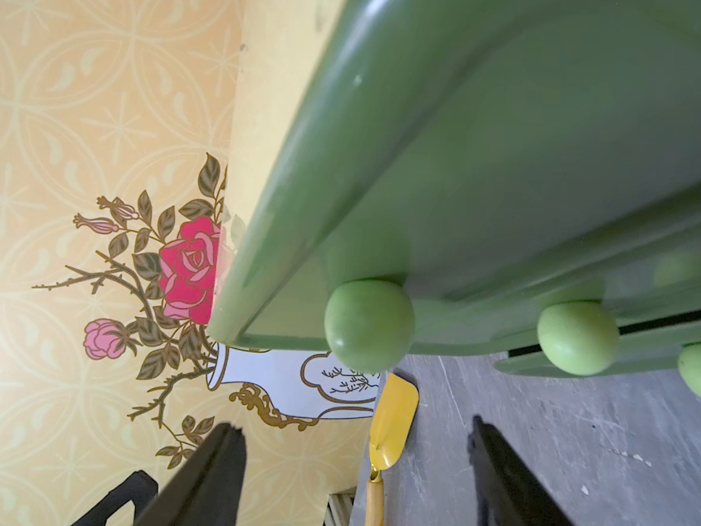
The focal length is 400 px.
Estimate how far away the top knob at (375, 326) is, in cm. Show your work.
True size ≈ 2.3 cm
Endpoints: (324, 326), (414, 326)
Apparent size = 414 - 324 = 90 px
Depth = focal length · true size / apparent size = 400 · 2.3 / 90 = 10.2 cm
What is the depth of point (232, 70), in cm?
49.5
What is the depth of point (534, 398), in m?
0.279
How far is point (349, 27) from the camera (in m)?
0.042
